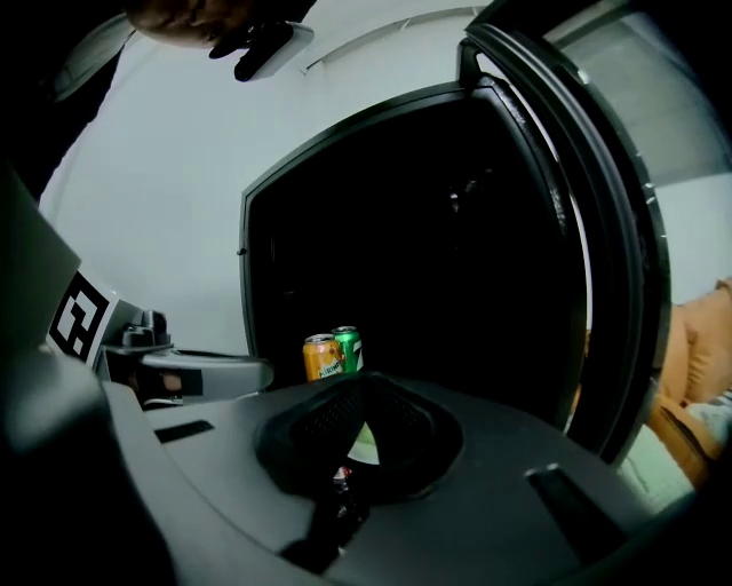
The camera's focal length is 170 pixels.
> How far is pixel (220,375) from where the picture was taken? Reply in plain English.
Pixel (220,375) sits about 0.121 m away.
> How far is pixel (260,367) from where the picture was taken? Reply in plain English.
Pixel (260,367) sits about 0.143 m away.
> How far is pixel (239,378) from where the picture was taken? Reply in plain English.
Pixel (239,378) sits about 0.131 m away.
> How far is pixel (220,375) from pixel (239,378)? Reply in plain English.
It's about 0.019 m.
